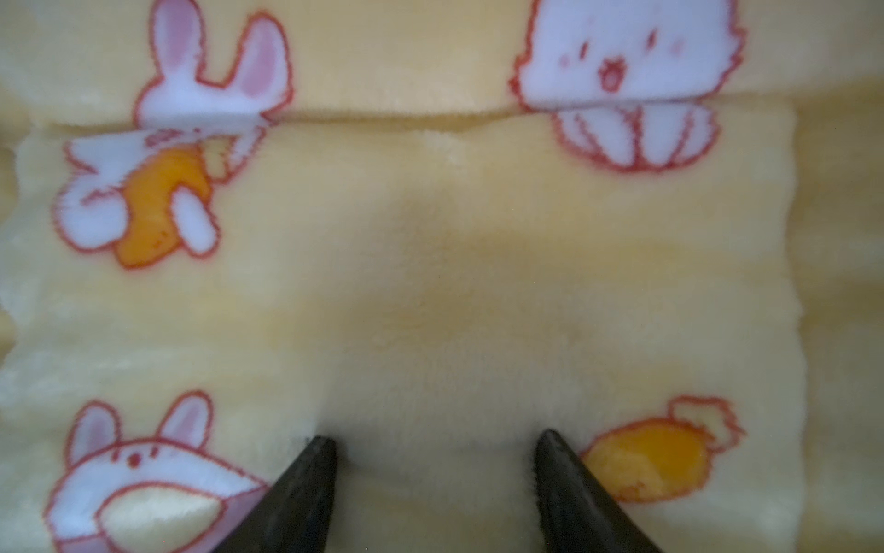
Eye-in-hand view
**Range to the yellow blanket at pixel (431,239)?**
9.5 cm

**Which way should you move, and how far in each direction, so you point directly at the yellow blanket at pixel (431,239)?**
Left 0.3 cm and up 5.4 cm

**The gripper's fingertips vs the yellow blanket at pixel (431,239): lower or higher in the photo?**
Lower

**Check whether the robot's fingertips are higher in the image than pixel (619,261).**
No

